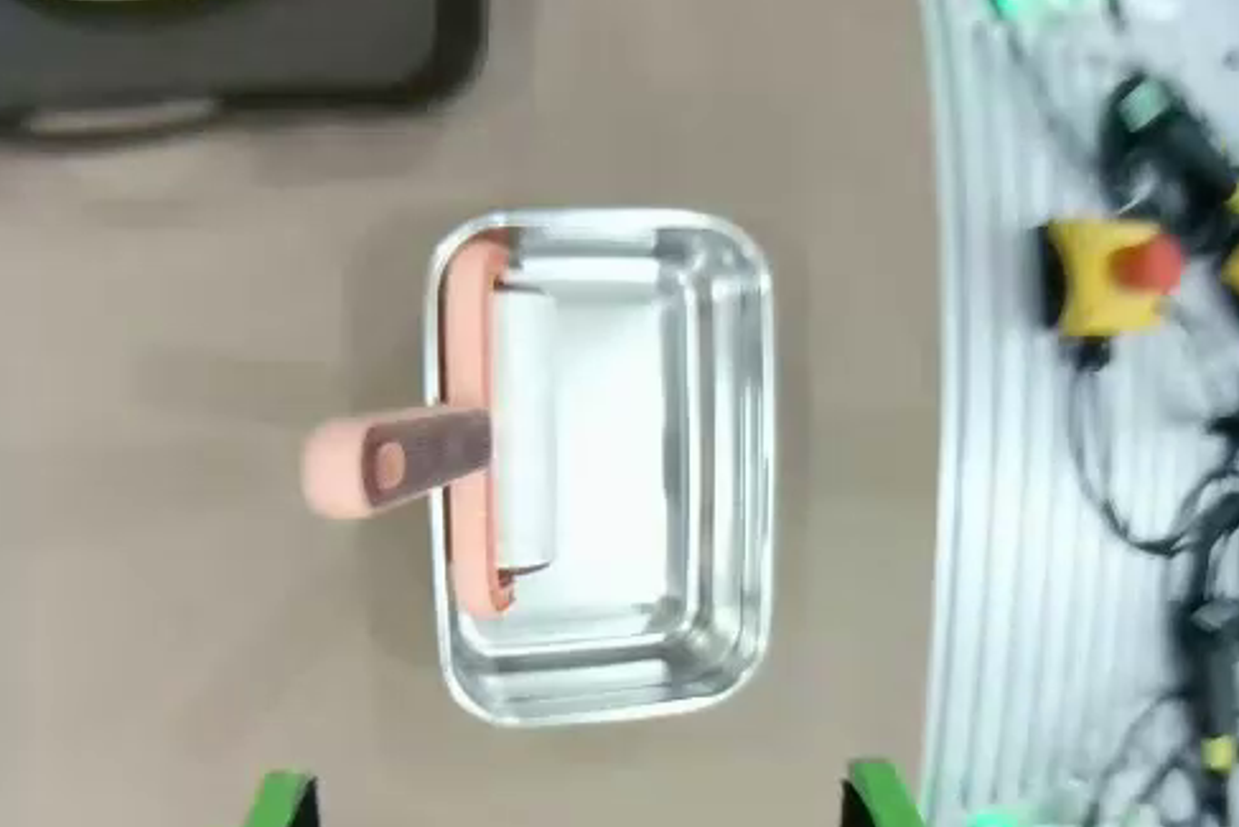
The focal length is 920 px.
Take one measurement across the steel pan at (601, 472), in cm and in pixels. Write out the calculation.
Real span ≈ 18.6 cm
Opposite edges: (596, 209), (607, 720)
Apparent span = √((607 - 596)² + (720 - 209)²) = 511 px
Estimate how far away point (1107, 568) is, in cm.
63.8
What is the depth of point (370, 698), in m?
0.379
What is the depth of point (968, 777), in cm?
63.7
